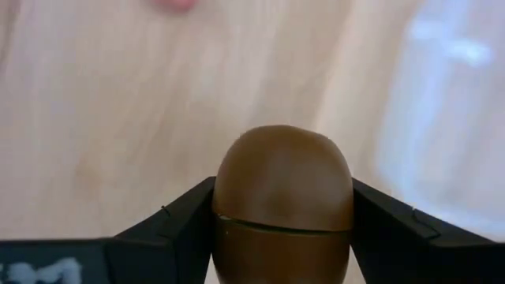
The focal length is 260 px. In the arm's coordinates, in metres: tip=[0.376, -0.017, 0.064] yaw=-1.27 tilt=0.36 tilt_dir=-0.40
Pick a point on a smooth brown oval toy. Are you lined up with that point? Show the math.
Smooth brown oval toy: at (282, 199)
Spot straight below the gripper: (277, 187)
Error right in the image: about -0.009 m
Error up in the image: about 0.004 m
Image right, in the arm's axes = (cos(yaw), sin(yaw)) = (cos(-1.27), sin(-1.27)) = (0.296, -0.955)
Image up, in the arm's axes = (-sin(yaw), cos(yaw)) = (0.955, 0.296)
Move = error right * image right + error up * image up = -0.009 * (0.296, -0.955) + 0.004 * (0.955, 0.296) = (0.001, 0.010) m
Target = tip + move = (0.376, -0.017) + (0.001, 0.010) = (0.377, -0.007) m
Distance to move = sqrt(0.001^2 + 0.010^2) = 0.010 m
Lined up (within 0.02 m)? 0.010 < 0.02, so yes
